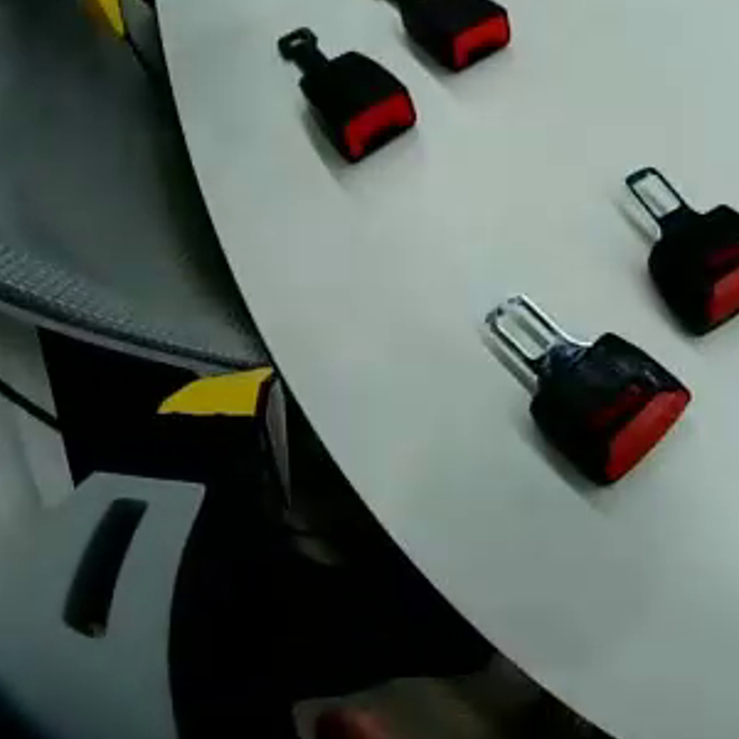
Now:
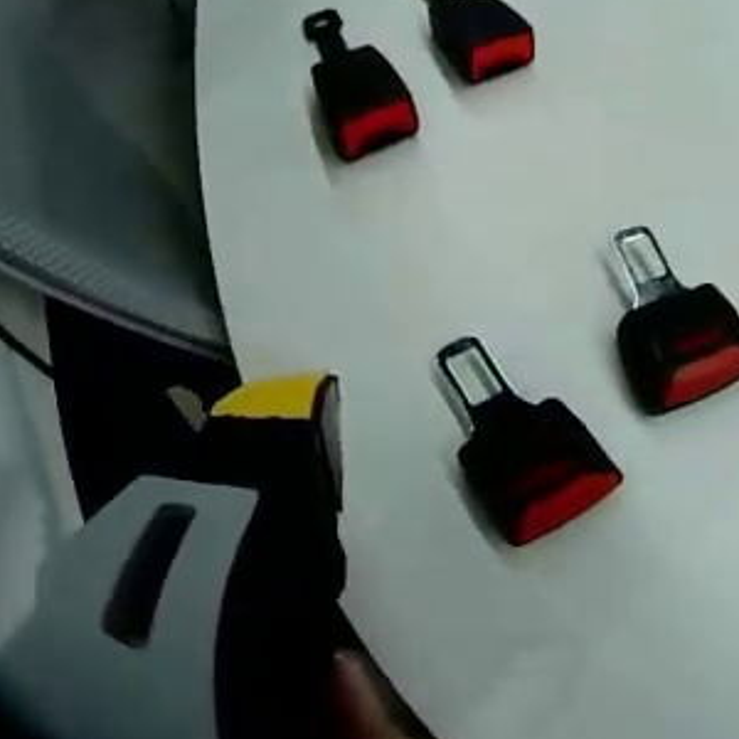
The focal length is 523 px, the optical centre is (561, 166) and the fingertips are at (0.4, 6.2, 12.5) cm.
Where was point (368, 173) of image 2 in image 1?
[375, 169]
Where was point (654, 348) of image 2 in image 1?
[687, 274]
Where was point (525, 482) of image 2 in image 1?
[601, 422]
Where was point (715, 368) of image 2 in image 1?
out of view
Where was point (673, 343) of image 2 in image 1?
[705, 265]
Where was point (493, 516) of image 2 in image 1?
[576, 461]
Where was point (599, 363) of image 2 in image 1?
[638, 296]
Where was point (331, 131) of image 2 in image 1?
[332, 136]
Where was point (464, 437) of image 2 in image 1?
[529, 392]
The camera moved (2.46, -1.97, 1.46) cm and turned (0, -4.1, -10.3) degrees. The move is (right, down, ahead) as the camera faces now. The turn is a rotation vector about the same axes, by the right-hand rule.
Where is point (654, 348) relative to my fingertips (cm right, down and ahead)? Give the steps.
Match in image 1: (687, 274)
Lens distortion: small
With the camera's turn undone = (687, 274) rotated by (0, 4.1, 10.3) degrees = (705, 301)
Parallax in x = 705 − 654 = 51 px
Pixels from centre = 705 − 561 = 144 px
Depth = (focal length × move right − pixels from centre × move ahead) / parallax = (523 × 2.46 − 144 × 1.46) / 51 = (1286.58 − 210.24) / 51 = 1076.34 / 51 = 21.1 cm
Right of the camera ≈ 4.0 cm
Down from the camera ≈ 7.8 cm
Offset = (right, down, depth) − fingertips = (4.0, 7.8, 21.1) − (0.4, 6.2, 12.5) = (3.6, 1.6, 8.6) cm
Would closing now pinch that exact spot? no
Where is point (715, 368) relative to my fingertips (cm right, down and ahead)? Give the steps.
Match in image 1: out of view, so can't triangulate
Depth ≈ 20.6 cm
Right of the camera ≈ 6.6 cm
Down from the camera ≈ 8.7 cm
Offset = (right, down, depth) − fingertips = (6.6, 8.7, 20.6) − (0.4, 6.2, 12.5) = (6.2, 2.5, 8.1) cm
Would closing now pinch that exact spot? no
